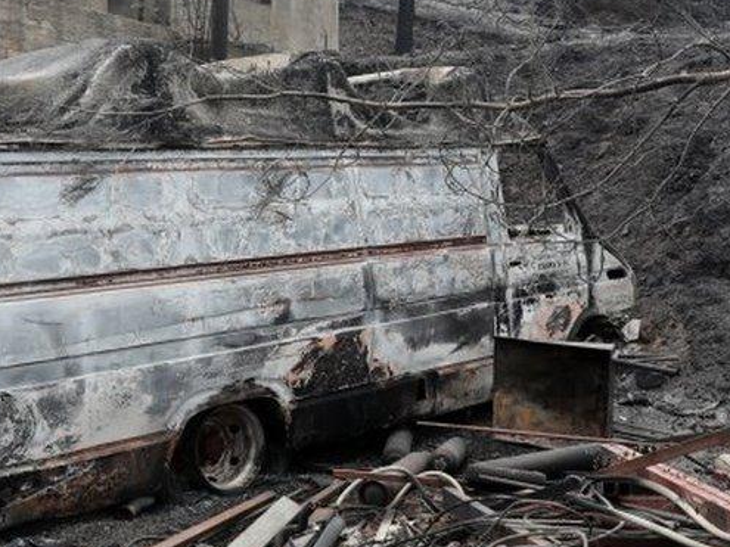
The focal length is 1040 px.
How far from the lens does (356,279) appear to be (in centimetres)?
635

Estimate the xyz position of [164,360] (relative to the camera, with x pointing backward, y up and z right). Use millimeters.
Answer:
(-5300, -446, -1031)

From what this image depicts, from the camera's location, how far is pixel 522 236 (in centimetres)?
760

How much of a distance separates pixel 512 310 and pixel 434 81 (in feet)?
5.71

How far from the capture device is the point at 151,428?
5.28 meters

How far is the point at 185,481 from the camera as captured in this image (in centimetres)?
567

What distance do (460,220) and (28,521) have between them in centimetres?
355

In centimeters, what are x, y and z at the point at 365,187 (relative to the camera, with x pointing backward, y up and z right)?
(-653, 54, 0)

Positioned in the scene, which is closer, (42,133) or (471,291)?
(42,133)

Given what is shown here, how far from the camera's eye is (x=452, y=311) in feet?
23.0

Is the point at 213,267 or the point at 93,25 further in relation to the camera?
the point at 93,25

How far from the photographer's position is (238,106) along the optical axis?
599 cm

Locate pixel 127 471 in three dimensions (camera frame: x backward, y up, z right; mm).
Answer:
(-5214, -996, -1199)

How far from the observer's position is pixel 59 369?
488 cm

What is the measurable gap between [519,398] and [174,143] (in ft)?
9.20

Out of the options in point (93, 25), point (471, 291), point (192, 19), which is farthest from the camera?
point (192, 19)

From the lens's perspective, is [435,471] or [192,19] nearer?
[435,471]

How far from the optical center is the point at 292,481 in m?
6.03

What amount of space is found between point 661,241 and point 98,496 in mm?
7765

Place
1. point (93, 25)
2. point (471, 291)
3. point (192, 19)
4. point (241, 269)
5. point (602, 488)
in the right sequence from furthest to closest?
point (192, 19) → point (93, 25) → point (471, 291) → point (241, 269) → point (602, 488)

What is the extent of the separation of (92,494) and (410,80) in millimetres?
3213

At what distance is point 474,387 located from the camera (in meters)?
7.22

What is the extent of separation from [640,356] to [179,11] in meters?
12.6
